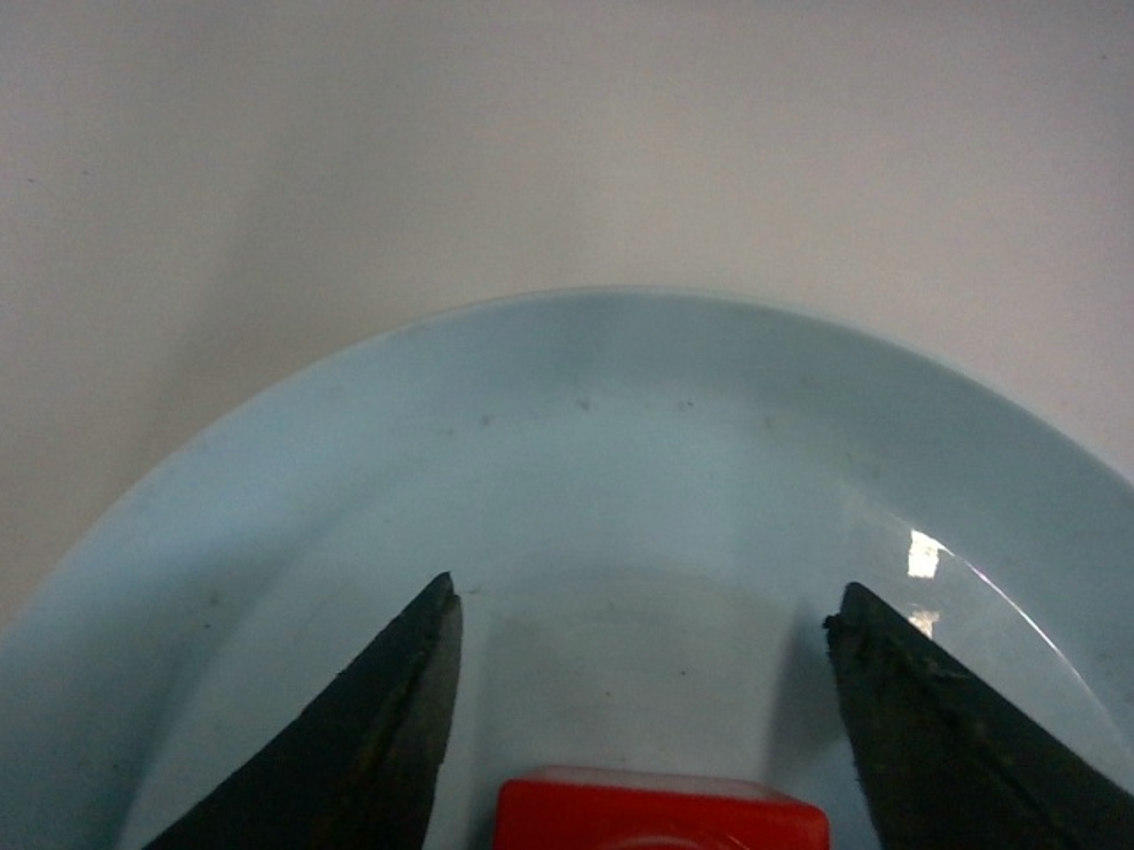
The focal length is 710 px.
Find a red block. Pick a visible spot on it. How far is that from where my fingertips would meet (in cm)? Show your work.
Where the fingertips would meet: pixel (642, 597), depth ~ 10.1 cm
Red block: pixel (660, 815), depth ~ 8.9 cm
Forward = object depth - fingertip depth = 8.9 - 10.1 = -1.2 cm
Right of the fingertips ~ 0.1 cm
Down from the fingertips ~ 2.5 cm
Straight-line distance = sqrt(forward**2 + right**2 + down**2) = sqrt((-1.2)**2 + 0.1**2 + 2.5**2) = 2.8 cm
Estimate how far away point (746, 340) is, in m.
0.117
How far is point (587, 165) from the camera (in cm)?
14.9
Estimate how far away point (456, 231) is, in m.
0.143
